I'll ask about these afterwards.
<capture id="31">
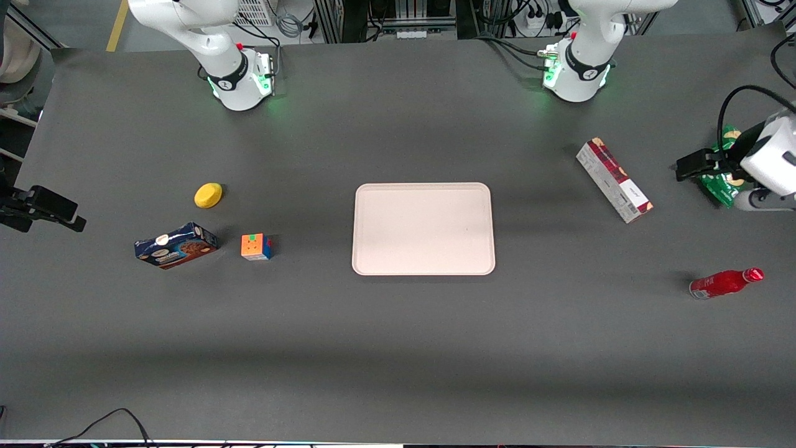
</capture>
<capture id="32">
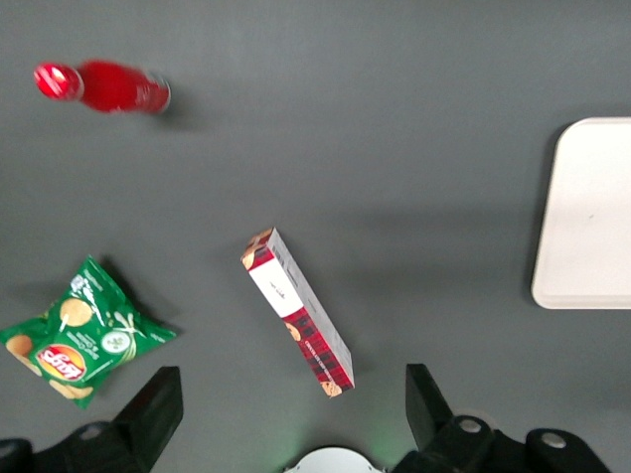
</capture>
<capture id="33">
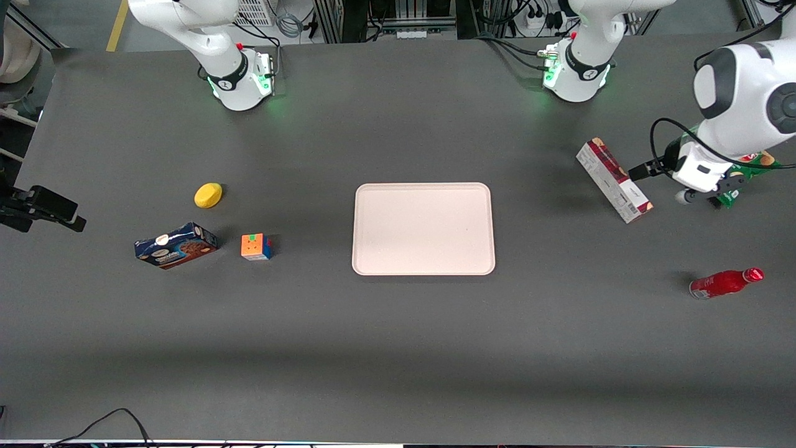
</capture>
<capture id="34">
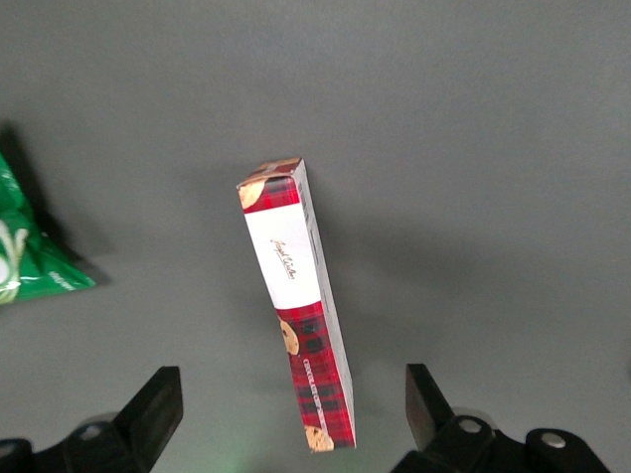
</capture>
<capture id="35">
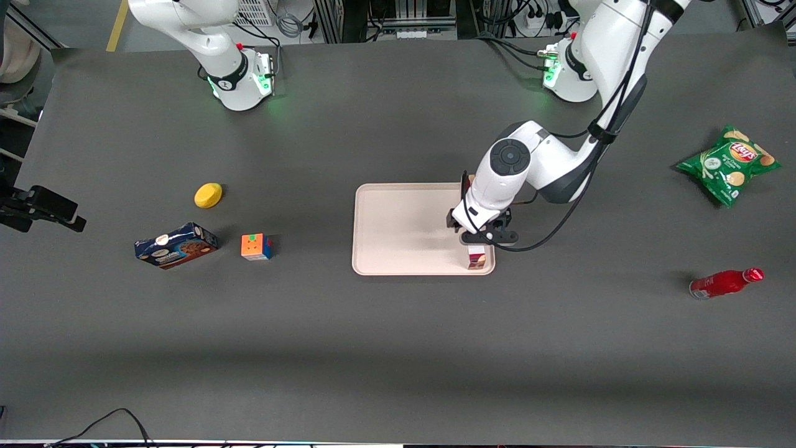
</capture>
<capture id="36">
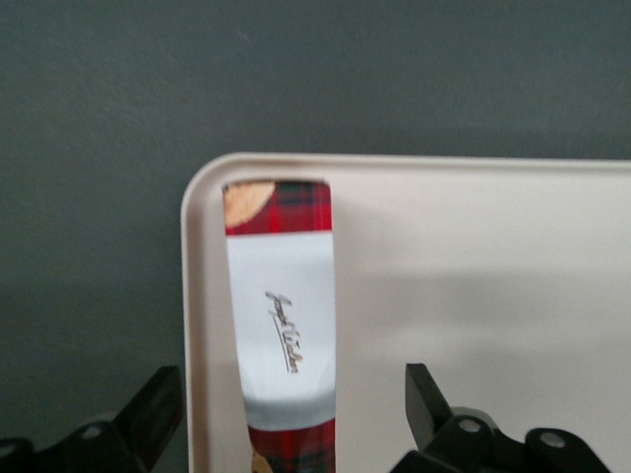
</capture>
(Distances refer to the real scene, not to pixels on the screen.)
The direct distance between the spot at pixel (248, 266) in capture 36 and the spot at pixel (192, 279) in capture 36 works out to 8.0 centimetres.
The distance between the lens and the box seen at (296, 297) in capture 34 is 27.6 centimetres.
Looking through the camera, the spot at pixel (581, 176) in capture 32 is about 50.1 centimetres away.
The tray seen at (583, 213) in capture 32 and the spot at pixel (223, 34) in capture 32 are 52.4 centimetres apart.
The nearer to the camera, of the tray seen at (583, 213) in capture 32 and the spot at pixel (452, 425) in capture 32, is the spot at pixel (452, 425) in capture 32.
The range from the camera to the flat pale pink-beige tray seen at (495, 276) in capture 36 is 22.3 centimetres.
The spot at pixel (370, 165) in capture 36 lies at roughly 21.2 centimetres from the camera.
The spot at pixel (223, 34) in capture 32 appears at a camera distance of 47.0 centimetres.
